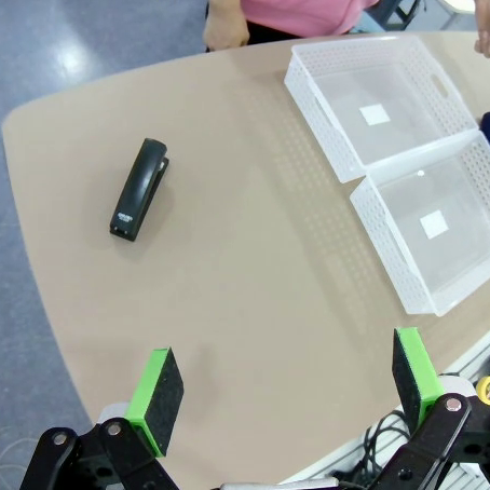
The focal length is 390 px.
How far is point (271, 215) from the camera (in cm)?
52.0
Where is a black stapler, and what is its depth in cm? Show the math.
Position in the image: (151, 163)
Opposite edges: (119, 235), (160, 143)
Size in the image = sqrt((160 - 119)**2 + (235 - 143)**2) = 101 px
True size ~ 11.9 cm
Depth = focal length * true size / size in the image = 390 * 11.9 / 101 = 46.0 cm
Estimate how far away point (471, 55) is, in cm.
79.1
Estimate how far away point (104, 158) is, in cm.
48.2
